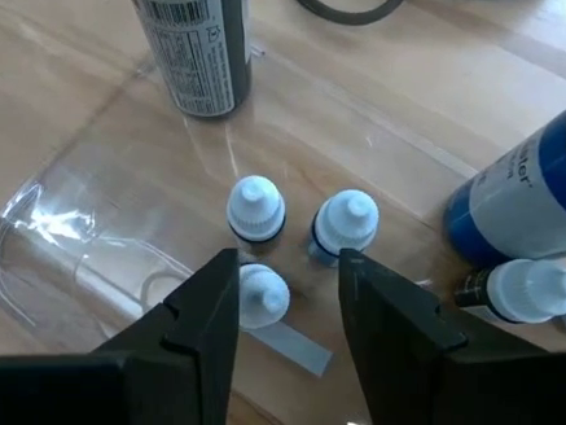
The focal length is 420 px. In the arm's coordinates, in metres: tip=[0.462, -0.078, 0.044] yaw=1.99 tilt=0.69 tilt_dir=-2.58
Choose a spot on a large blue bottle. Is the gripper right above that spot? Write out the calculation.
Large blue bottle: at (557, 192)
Going straight down, the gripper lands at: (295, 284)
Offset right in the image ≈ 0.062 m
Offset up in the image ≈ 0.015 m
Image right, in the arm's axes = (cos(yaw), sin(yaw)) = (cos(1.99), sin(1.99)) = (-0.407, 0.913)
Image up, in the arm's axes = (-sin(yaw), cos(yaw)) = (-0.913, -0.407)
Move = offset right × image right + offset up × image up = 0.062 × (-0.407, 0.913) + 0.015 × (-0.913, -0.407) = (-0.039, 0.051) m
Goal = tip + move = (0.462, -0.078) + (-0.039, 0.051) = (0.423, -0.027) m
Length of the move = √((-0.039)² + 0.051²) = 0.064 m
Lined up (within 0.02 m)? 0.064 ≥ 0.02, so no
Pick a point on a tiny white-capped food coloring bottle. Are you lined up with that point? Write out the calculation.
Tiny white-capped food coloring bottle: at (263, 293)
Going straight down, the gripper lands at: (295, 284)
Offset right in the image ≈ -0.009 m
Offset up in the image ≈ -0.006 m
Image right, in the arm's axes = (cos(yaw), sin(yaw)) = (cos(1.99), sin(1.99)) = (-0.407, 0.913)
Image up, in the arm's axes = (-sin(yaw), cos(yaw)) = (-0.913, -0.407)
Move = offset right × image right + offset up × image up = -0.009 × (-0.407, 0.913) + (-0.006) × (-0.913, -0.407) = (0.009, -0.006) m
Goal = tip + move = (0.462, -0.078) + (0.009, -0.006) = (0.471, -0.084) m
Length of the move = √(0.009² + (-0.006)²) = 0.011 m
Lined up (within 0.02 m)? 0.011 < 0.02, so yes
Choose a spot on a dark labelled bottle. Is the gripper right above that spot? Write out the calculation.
Dark labelled bottle: at (188, 36)
Going straight down, the gripper lands at: (295, 284)
Offset right in the image ≈ -0.030 m
Offset up in the image ≈ 0.066 m
Image right, in the arm's axes = (cos(yaw), sin(yaw)) = (cos(1.99), sin(1.99)) = (-0.407, 0.913)
Image up, in the arm's axes = (-sin(yaw), cos(yaw)) = (-0.913, -0.407)
Move = offset right × image right + offset up × image up = -0.030 × (-0.407, 0.913) + 0.066 × (-0.913, -0.407) = (-0.048, -0.054) m
Goal = tip + move = (0.462, -0.078) + (-0.048, -0.054) = (0.414, -0.132) m
Length of the move = √((-0.048)² + (-0.054)²) = 0.072 m
Lined up (within 0.02 m)? 0.072 ≥ 0.02, so no
